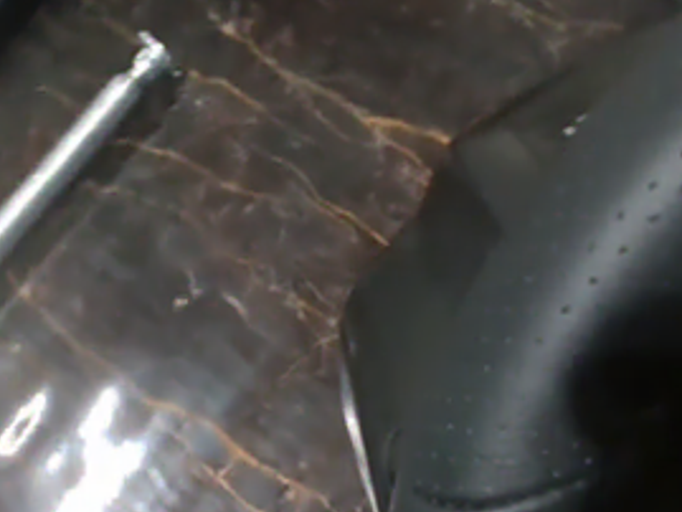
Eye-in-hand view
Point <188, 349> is 0.00 metres above the tabletop.
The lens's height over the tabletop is 0.41 metres.
